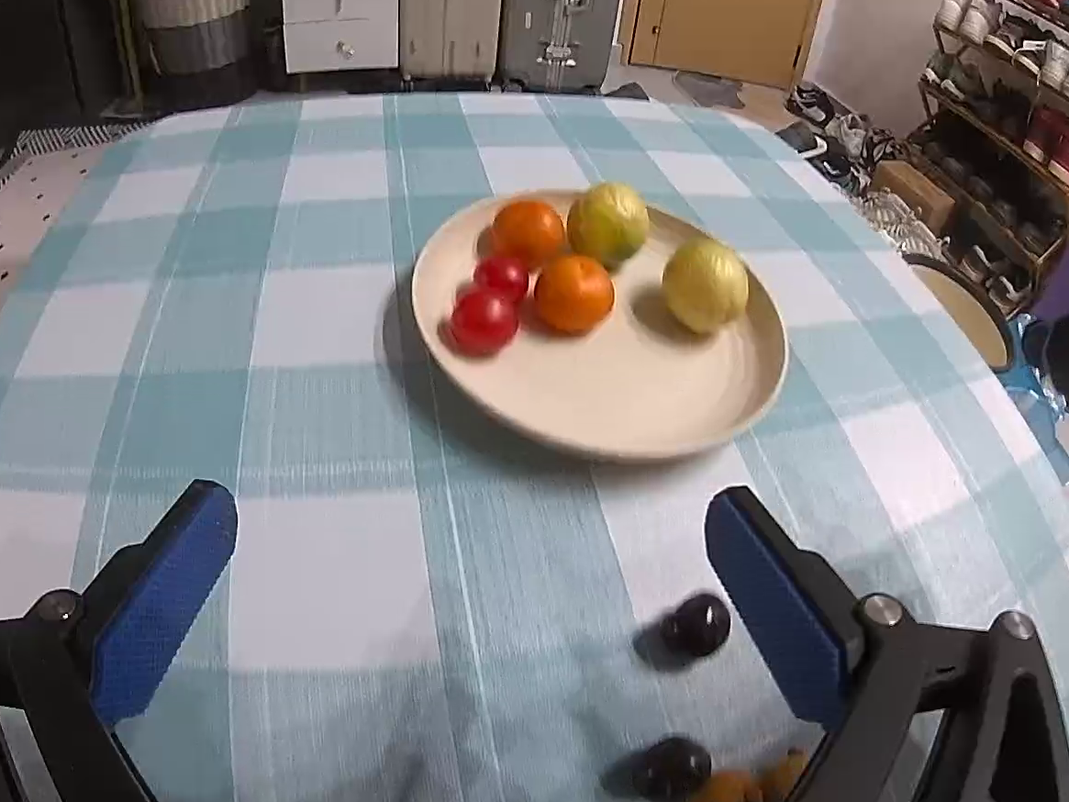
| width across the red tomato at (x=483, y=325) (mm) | 35 |
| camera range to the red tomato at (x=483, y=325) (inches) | 11.2 |
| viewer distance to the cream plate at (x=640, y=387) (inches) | 11.5 |
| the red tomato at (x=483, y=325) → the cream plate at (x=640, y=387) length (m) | 0.091 |
